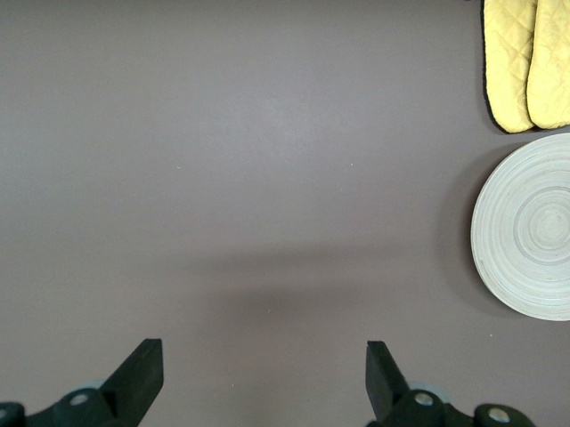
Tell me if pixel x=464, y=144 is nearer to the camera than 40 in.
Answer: Yes
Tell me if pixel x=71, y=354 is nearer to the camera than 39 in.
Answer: Yes
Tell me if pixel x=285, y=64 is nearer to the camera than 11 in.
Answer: No
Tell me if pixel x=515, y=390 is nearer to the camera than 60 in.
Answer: Yes
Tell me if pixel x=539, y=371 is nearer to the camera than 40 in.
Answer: Yes
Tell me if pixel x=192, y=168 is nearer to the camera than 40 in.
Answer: Yes
